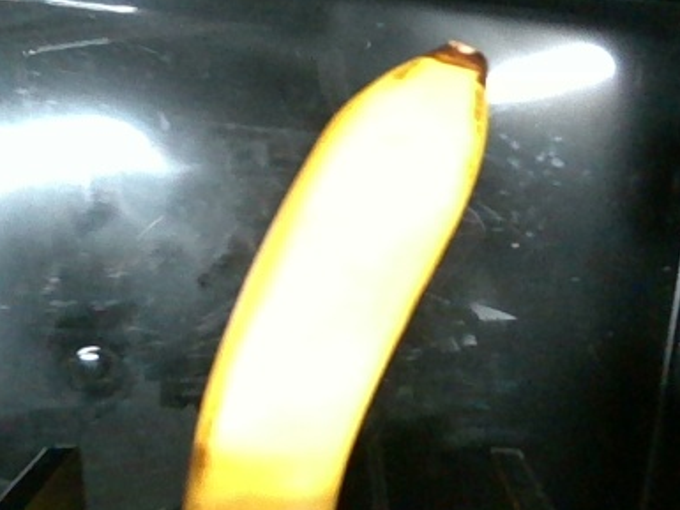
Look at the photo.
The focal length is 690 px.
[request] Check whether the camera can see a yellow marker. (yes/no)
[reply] no
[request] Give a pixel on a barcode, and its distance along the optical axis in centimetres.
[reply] not visible
[request] The banana near 340,309 — depth?
[reply] about 13.9 cm
